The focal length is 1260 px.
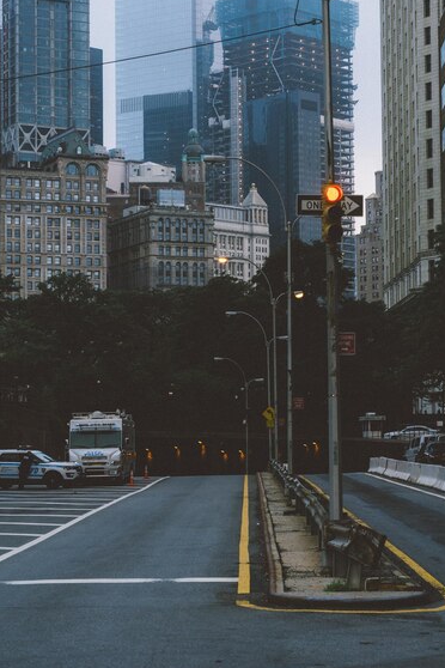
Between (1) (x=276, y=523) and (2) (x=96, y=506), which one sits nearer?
(1) (x=276, y=523)

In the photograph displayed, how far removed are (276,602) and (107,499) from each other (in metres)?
25.7

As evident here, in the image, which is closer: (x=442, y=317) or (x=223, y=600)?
(x=223, y=600)

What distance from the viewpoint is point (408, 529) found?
84.4ft

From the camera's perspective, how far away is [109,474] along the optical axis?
2146 inches

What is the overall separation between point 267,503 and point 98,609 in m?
19.7

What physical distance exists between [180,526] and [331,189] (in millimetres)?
11364

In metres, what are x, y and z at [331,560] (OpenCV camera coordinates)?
(1.46, 3.02, 16.70)

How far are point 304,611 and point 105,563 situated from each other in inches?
246

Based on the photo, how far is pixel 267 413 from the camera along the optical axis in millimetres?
62083

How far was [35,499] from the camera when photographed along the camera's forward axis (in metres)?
40.2

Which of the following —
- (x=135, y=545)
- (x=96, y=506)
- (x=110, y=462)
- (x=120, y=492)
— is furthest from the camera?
(x=110, y=462)

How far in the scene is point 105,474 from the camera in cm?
5454

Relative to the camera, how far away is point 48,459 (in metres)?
53.6

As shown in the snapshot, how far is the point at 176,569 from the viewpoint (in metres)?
18.6

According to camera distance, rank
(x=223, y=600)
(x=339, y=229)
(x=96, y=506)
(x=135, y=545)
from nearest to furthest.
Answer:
(x=223, y=600) < (x=339, y=229) < (x=135, y=545) < (x=96, y=506)

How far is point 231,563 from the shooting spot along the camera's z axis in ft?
63.7

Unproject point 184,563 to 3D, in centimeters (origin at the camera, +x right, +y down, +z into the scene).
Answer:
(-58, 354, 1944)

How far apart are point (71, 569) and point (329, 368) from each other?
4.86 metres

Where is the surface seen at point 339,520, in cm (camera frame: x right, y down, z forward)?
(165, 264, 1781)

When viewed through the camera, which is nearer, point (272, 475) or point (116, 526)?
point (116, 526)

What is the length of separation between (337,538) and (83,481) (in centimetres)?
4008

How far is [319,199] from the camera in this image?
2059 centimetres
